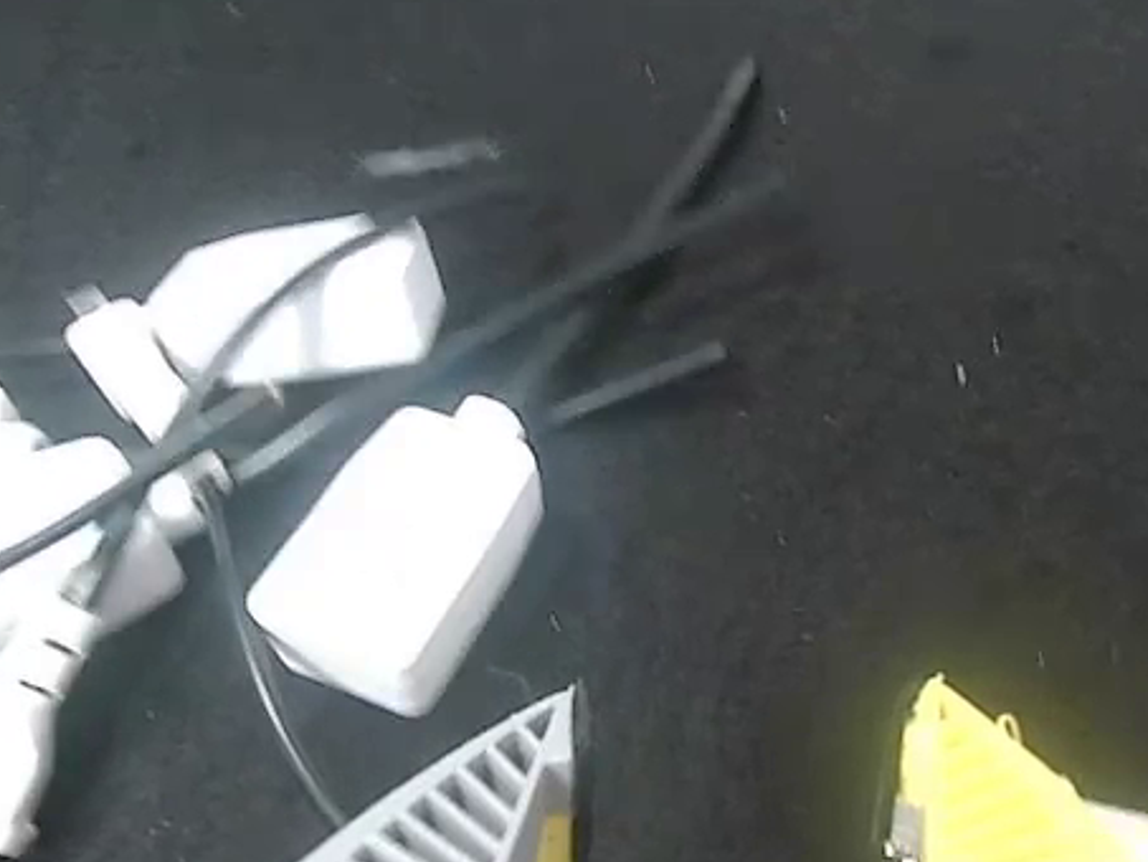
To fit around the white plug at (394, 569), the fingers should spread 0.033 meters.
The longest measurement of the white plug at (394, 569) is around 0.058 meters.
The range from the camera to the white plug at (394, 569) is 0.185 meters.
